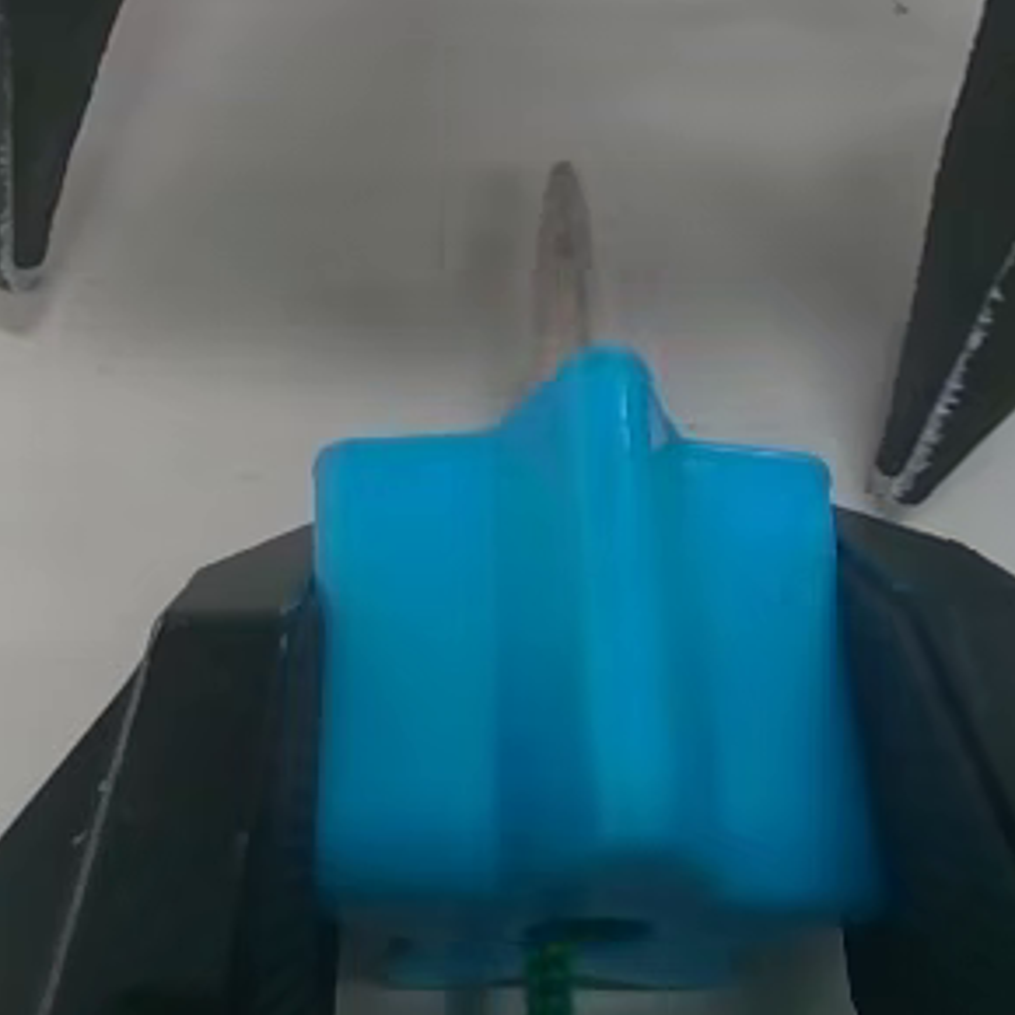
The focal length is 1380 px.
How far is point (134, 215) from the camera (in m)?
0.118
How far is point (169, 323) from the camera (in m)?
0.112
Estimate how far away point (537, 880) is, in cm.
6.8
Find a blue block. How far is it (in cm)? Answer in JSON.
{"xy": [589, 733], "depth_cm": 6.9}
